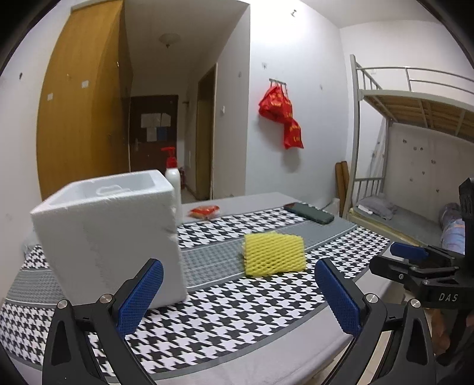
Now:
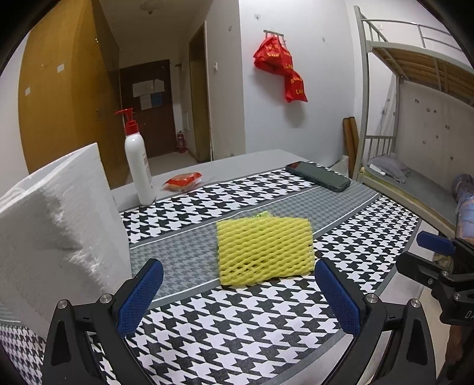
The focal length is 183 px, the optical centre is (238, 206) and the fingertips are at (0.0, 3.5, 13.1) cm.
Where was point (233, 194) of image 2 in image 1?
[245, 223]
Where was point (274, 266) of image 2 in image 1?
[280, 264]
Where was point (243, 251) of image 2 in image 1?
[260, 253]
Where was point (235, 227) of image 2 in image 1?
[256, 237]
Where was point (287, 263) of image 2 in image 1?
[288, 262]
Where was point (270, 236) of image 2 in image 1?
[277, 244]
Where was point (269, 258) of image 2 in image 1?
[276, 259]
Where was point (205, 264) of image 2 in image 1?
[232, 264]
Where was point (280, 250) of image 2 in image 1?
[284, 254]
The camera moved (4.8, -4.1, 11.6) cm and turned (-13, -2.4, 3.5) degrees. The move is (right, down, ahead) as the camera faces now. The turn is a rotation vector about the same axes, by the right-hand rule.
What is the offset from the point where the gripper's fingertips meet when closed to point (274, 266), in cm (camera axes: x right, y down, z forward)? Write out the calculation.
Match in image 1: (280, 264)
Lens distortion: small
With the camera's turn undone = (280, 264) rotated by (13, 2.4, -3.5) degrees = (288, 218)
Shift in y = 218 - 266 = -48 px
Pixels from centre = 218 - 206 = 12 px
Depth = (focal length * move down - pixels from centre * move ahead) / shift = (183 * (-4.1) - 12 * 11.6) / (-48) = (-750.3 - 139.2) / (-48) = -889.5 / (-48) = 18.5 cm
Right of the camera ~ 3.9 cm
Down from the camera ~ 6.5 cm
From the fingertips = (right, down, depth) - fingertips = (3.9, 6.5, 18.5) - (0.0, 3.5, 13.1) = (3.9, 3.0, 5.4) cm
Is that point where the fingertips would close? no
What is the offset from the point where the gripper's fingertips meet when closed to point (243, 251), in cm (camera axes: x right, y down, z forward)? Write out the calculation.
Match in image 1: (260, 253)
Lens distortion: small
With the camera's turn undone = (260, 253) rotated by (13, 2.4, -3.5) degrees = (269, 209)
Shift in y = 209 - 251 = -42 px
Pixels from centre = 209 - 206 = 3 px
Depth = (focal length * move down - pixels from centre * move ahead) / shift = (183 * (-4.1) - 3 * 11.6) / (-42) = (-750.3 - 34.8) / (-42) = -785.1 / (-42) = 18.7 cm
Right of the camera ~ 0.5 cm
Down from the camera ~ 4.8 cm
From the fingertips = (right, down, depth) - fingertips = (0.5, 4.8, 18.7) - (0.0, 3.5, 13.1) = (0.5, 1.3, 5.6) cm
Is that point where the fingertips would close? no
